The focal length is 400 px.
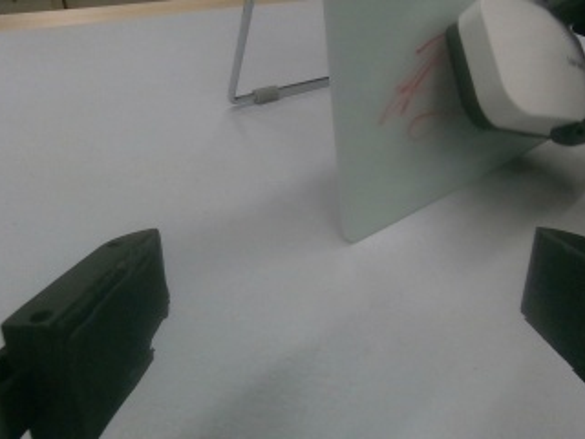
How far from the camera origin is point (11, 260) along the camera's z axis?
17.4cm

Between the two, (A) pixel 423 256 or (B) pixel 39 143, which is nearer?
(A) pixel 423 256

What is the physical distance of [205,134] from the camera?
25.9cm

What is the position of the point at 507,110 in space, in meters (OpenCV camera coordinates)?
(0.095, -0.048, 0.172)

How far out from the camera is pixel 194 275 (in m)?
0.176

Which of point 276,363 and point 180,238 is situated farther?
point 180,238

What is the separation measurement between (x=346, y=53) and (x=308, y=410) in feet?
0.442

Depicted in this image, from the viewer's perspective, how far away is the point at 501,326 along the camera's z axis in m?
0.169

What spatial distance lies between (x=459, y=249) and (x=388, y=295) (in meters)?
0.053

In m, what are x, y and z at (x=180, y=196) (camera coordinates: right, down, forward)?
(-0.060, -0.012, 0.213)

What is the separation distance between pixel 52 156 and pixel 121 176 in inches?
1.75

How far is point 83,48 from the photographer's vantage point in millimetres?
336

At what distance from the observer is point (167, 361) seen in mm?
147

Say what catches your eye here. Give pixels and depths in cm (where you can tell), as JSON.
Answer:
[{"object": "eraser", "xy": [525, 70], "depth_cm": 18.0}, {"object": "thin wire stand", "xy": [275, 92]}, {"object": "board", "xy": [393, 138], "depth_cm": 18.9}]

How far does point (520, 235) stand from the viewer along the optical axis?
21.4cm

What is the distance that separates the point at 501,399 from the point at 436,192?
115 mm

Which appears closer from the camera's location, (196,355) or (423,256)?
(196,355)

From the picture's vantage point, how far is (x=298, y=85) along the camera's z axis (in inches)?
12.20
